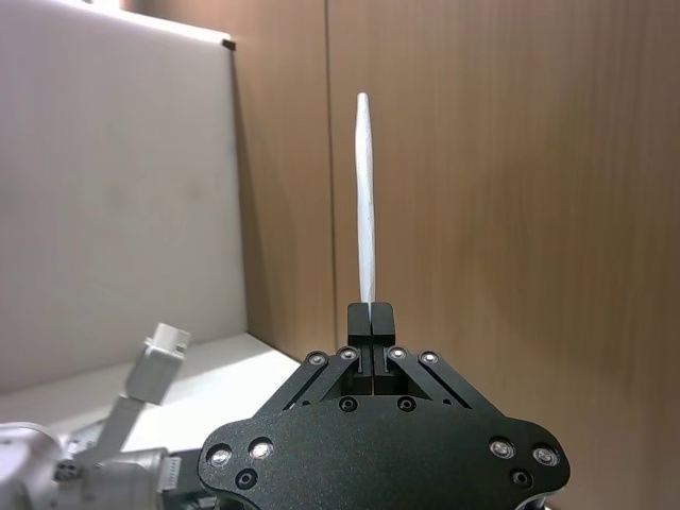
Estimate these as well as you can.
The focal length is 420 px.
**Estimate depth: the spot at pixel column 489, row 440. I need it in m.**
0.109m

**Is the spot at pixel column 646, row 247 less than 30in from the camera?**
yes

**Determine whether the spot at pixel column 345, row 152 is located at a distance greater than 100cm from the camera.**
no

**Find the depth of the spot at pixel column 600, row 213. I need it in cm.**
37.6cm

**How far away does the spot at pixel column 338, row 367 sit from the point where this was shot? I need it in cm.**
14.8cm

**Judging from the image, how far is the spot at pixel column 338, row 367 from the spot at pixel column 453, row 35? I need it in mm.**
440mm

